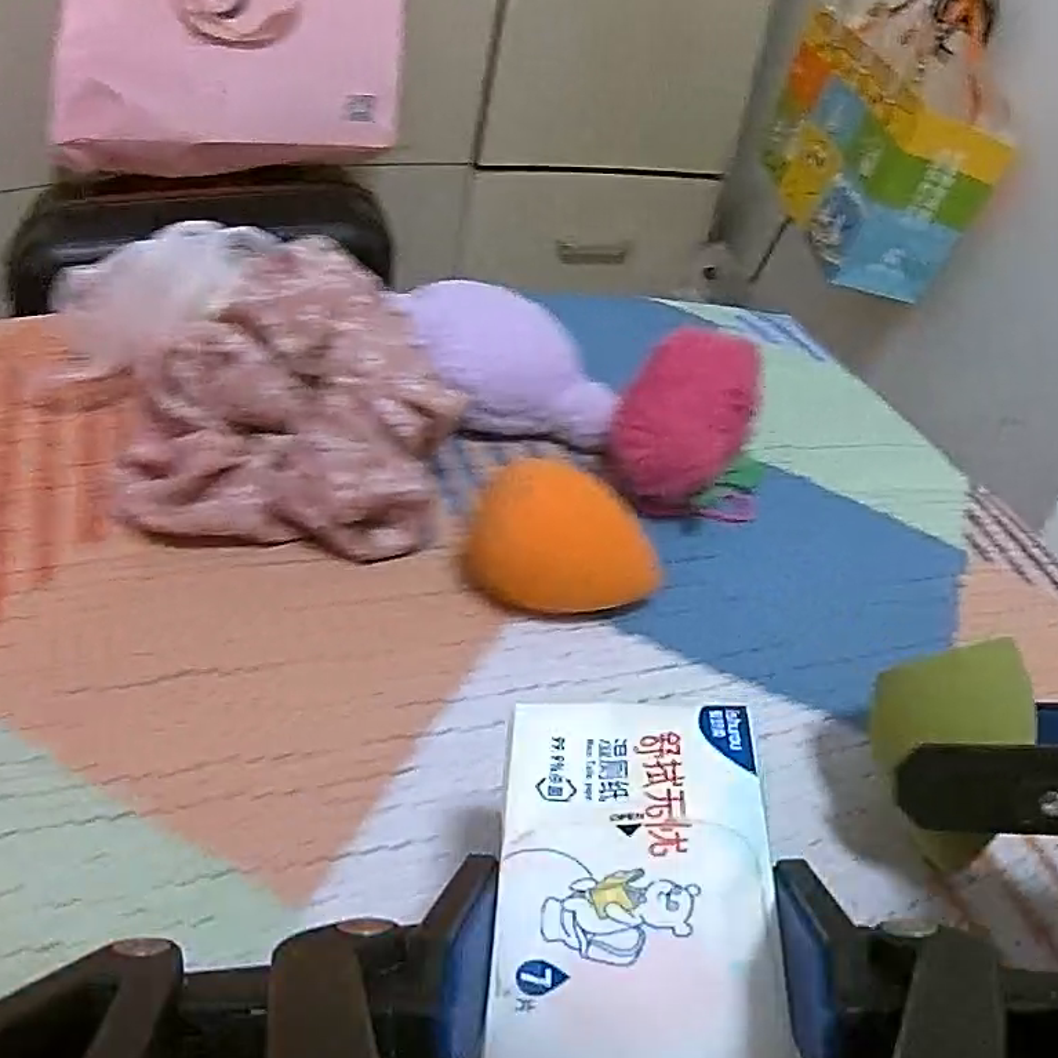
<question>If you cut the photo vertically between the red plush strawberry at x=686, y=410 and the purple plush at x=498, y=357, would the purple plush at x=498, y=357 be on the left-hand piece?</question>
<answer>yes</answer>
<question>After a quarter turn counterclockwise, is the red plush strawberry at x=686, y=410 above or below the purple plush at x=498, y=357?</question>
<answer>above</answer>
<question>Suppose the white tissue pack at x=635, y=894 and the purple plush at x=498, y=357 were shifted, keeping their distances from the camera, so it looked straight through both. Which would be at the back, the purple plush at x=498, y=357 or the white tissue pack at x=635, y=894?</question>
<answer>the purple plush</answer>
